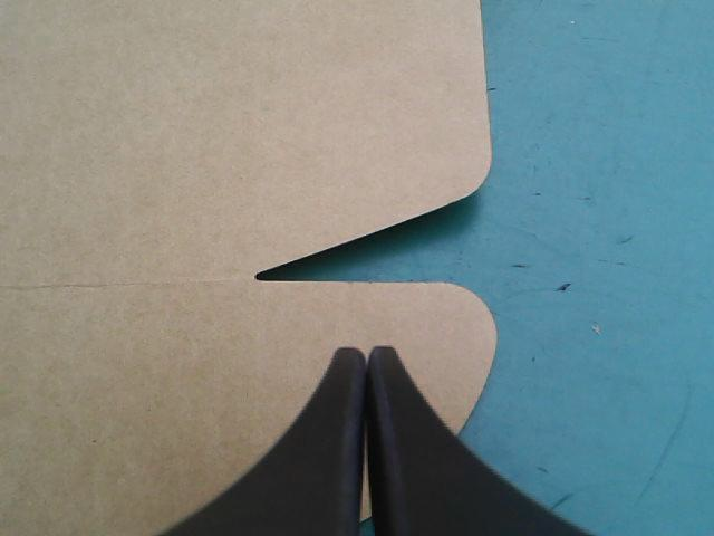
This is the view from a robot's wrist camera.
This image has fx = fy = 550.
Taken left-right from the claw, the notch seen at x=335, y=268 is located 1.0 cm to the left.
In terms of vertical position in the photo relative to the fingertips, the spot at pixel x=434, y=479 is further down.
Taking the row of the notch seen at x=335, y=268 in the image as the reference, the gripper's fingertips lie below it.
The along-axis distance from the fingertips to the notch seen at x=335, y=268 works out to 11.0 cm.
